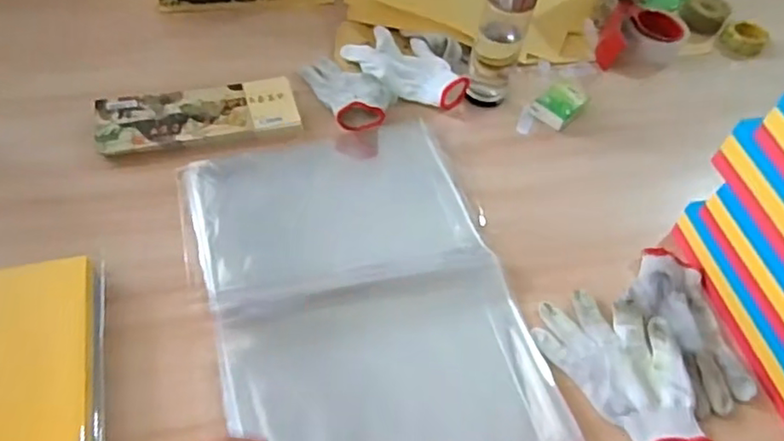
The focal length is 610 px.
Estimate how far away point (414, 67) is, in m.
0.89
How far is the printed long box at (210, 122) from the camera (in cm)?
83.2
